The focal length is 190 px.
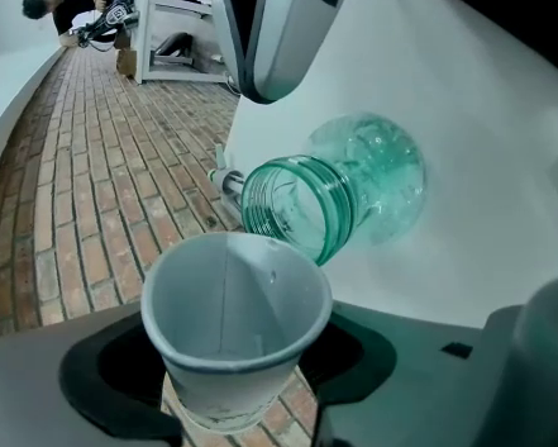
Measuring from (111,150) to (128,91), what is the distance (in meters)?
0.671

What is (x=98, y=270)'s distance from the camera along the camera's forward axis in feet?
0.902

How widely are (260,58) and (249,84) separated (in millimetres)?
13

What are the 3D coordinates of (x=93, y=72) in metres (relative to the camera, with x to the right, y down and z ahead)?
(-1.396, -1.206, 0.766)

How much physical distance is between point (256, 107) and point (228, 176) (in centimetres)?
17.3

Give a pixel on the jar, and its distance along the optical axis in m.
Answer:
[333, 194], 0.086 m

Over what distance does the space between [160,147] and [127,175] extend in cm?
18.8

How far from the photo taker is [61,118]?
41.4cm

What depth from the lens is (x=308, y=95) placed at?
29.2 cm

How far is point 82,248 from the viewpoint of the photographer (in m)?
0.275

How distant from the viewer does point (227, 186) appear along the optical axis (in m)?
0.446

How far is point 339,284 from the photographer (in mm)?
380

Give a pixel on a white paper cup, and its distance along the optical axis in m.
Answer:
[232,327], 0.116 m

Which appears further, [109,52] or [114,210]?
[109,52]

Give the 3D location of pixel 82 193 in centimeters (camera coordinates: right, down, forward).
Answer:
(-51.4, -7.3, 33.4)

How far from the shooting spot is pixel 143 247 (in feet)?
1.159

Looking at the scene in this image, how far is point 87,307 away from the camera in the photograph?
0.231 meters

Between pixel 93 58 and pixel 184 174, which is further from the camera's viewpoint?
pixel 93 58

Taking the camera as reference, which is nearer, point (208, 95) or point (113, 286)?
point (113, 286)
